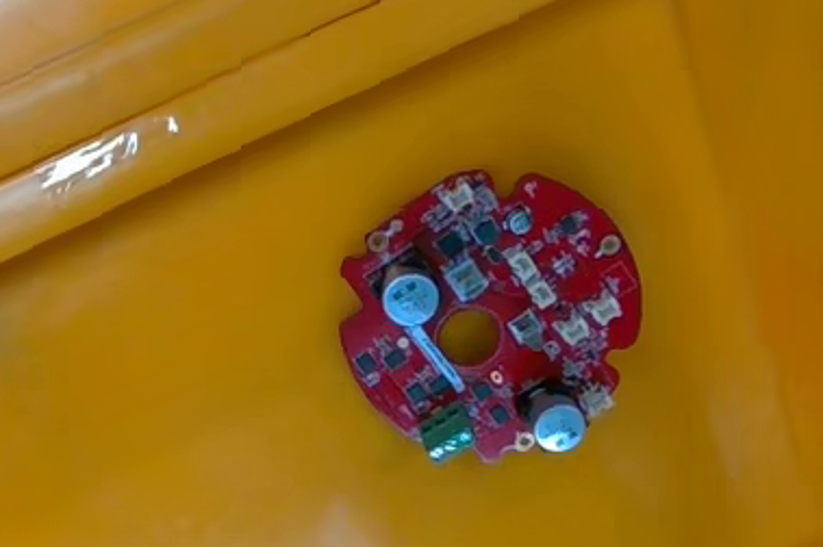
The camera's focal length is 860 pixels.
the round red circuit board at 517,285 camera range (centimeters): 25.5
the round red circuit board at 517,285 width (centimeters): 9.0
